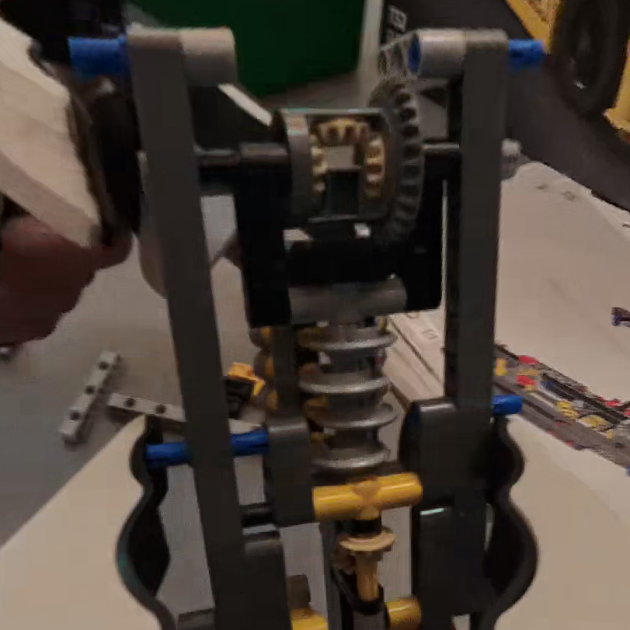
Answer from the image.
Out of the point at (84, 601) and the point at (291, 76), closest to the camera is the point at (84, 601).
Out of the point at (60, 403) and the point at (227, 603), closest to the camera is the point at (227, 603).
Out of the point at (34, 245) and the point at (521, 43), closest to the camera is the point at (521, 43).
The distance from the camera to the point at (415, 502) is one hundred twenty-four millimetres.
